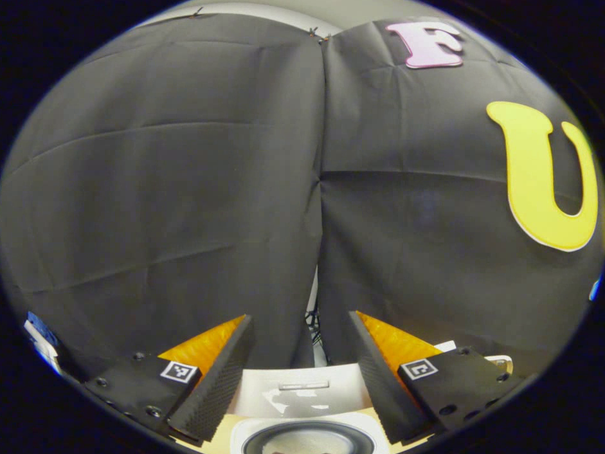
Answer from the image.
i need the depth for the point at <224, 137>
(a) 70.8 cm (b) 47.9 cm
b
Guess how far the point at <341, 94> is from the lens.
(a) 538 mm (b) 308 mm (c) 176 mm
a
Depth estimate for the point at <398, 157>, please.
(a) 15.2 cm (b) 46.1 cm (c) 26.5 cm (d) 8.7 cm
b
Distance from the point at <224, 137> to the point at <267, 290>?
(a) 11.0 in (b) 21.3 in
b
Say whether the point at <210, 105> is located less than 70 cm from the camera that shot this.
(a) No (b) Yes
b
